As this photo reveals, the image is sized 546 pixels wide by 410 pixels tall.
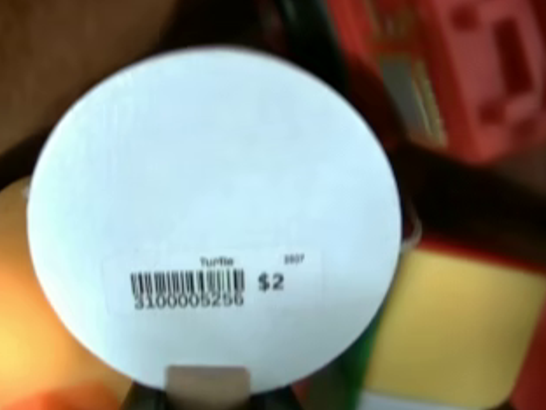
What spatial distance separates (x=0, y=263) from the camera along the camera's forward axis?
88mm

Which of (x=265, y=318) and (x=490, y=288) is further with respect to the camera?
(x=490, y=288)

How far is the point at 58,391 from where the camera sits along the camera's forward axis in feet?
0.299

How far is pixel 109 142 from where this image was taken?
0.068 m

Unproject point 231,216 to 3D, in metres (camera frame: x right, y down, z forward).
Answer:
(-0.005, 0.001, 0.072)

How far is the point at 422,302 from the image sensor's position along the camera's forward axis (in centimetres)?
10.0

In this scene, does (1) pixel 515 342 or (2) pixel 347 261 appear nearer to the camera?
(2) pixel 347 261

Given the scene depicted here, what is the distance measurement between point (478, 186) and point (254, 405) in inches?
3.24

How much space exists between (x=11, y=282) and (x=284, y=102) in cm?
5.3

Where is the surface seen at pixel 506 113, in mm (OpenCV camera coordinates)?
(28, -11, 72)

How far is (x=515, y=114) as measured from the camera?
72 millimetres

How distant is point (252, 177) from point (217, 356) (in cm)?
2.6

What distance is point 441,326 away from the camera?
10.2cm

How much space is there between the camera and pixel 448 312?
3.99 inches

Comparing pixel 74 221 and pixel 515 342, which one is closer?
pixel 74 221

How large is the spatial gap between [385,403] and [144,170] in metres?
0.064

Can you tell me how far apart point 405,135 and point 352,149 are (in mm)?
16

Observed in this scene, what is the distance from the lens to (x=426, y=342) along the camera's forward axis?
0.335 ft

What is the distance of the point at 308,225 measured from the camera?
7.3 cm

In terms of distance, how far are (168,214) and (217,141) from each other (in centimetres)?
1.1

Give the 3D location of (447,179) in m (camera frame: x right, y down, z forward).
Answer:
(0.040, -0.006, 0.136)
